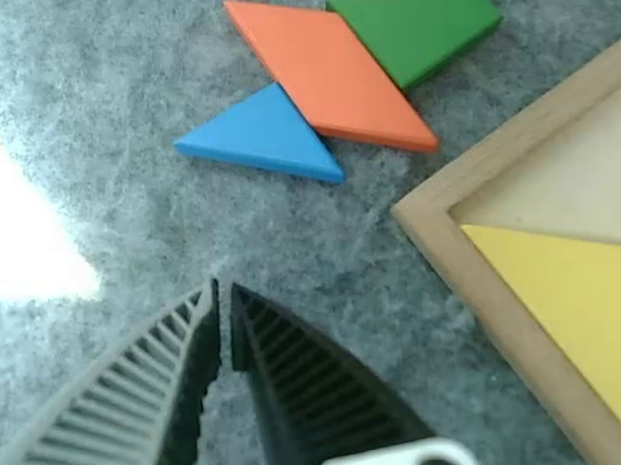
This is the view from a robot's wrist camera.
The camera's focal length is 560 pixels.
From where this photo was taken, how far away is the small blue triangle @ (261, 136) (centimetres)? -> The camera is 13.7 centimetres from the small blue triangle @ (261, 136).
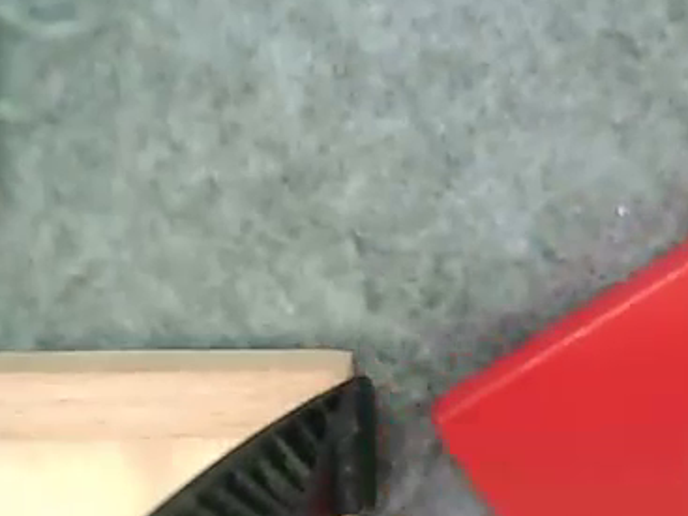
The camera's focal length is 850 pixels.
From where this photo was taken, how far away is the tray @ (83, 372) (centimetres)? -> The camera is 13.3 centimetres from the tray @ (83, 372).
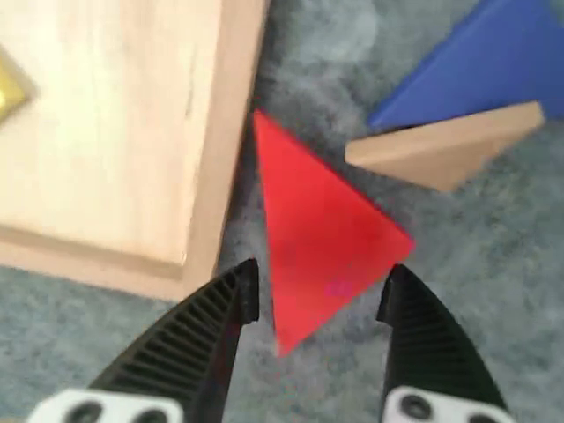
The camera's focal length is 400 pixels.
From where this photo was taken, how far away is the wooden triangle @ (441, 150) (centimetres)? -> The camera is 11.4 centimetres from the wooden triangle @ (441, 150).
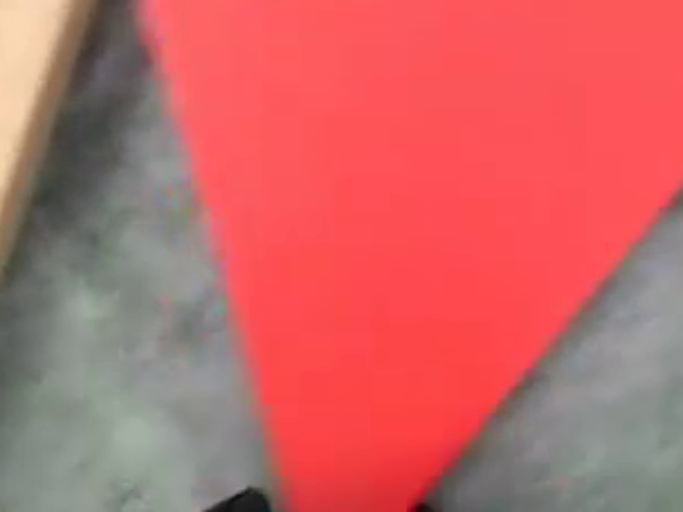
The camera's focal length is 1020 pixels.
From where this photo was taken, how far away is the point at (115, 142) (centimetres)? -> The camera is 11.2 centimetres from the point at (115, 142).
